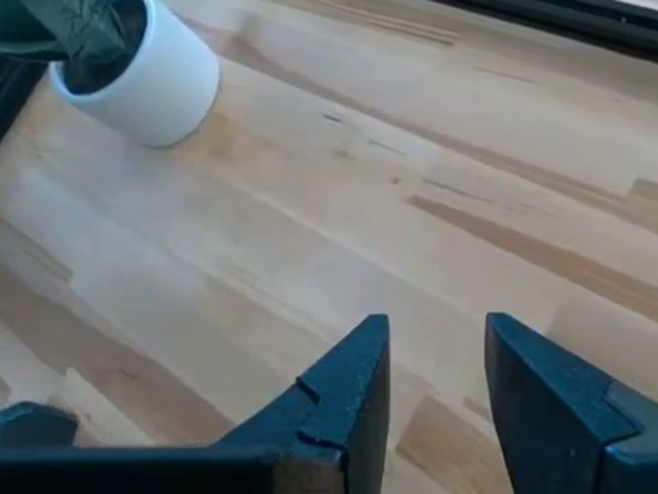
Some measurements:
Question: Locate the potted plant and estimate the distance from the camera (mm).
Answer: (138,53), 378 millimetres

